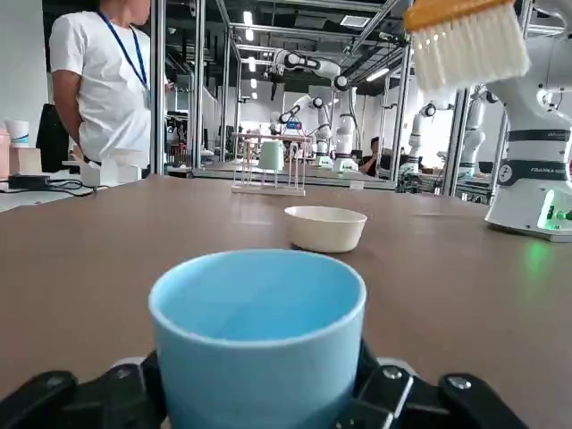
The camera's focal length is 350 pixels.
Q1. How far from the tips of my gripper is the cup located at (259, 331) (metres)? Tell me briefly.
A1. From the end effector fingertips to the cup located at (259, 331) it is 0.008 m.

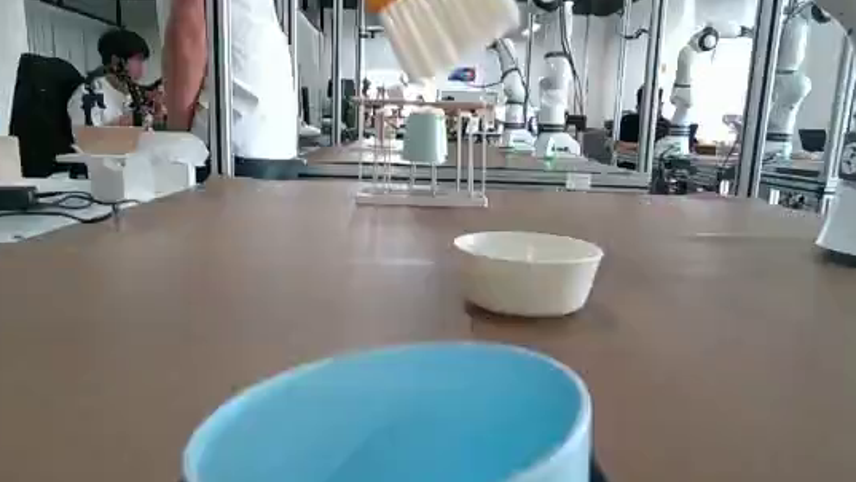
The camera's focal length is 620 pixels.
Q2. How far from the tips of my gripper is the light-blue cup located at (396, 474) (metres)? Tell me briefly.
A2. From the end effector fingertips to the light-blue cup located at (396, 474) it is 0.008 m.

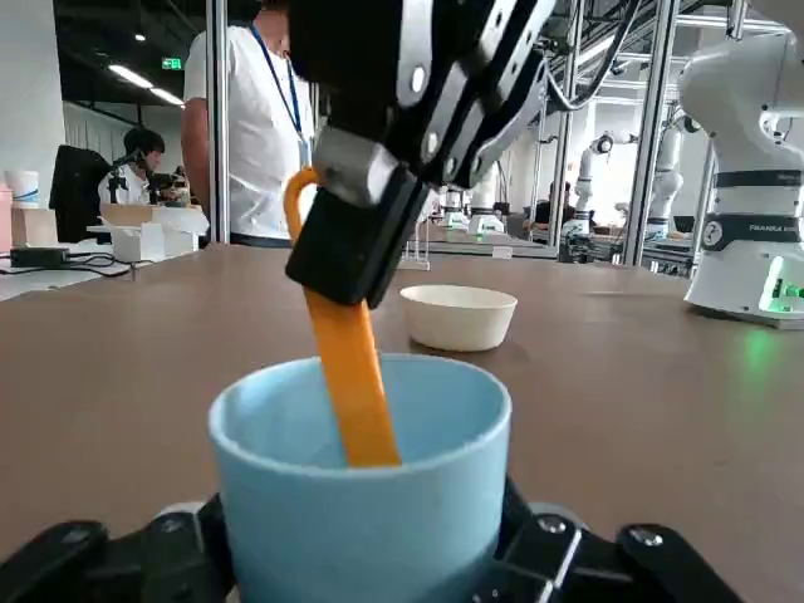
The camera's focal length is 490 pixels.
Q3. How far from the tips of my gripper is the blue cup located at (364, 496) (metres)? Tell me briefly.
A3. From the end effector fingertips to the blue cup located at (364, 496) it is 0.074 m.

